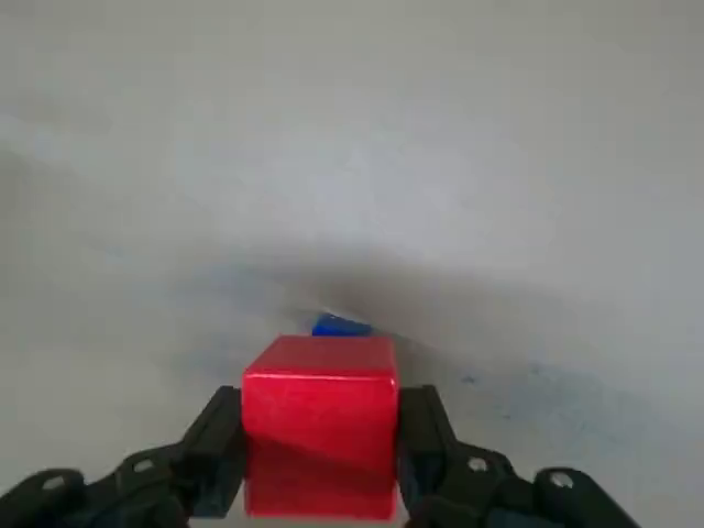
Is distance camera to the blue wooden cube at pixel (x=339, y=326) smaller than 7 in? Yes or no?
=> No
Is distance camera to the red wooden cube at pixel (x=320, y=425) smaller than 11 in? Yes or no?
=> Yes
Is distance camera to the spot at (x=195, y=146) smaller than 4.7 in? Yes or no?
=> No
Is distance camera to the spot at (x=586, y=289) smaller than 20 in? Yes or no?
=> Yes
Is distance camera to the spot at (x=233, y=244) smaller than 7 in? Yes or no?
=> No
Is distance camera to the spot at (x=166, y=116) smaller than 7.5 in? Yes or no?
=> No
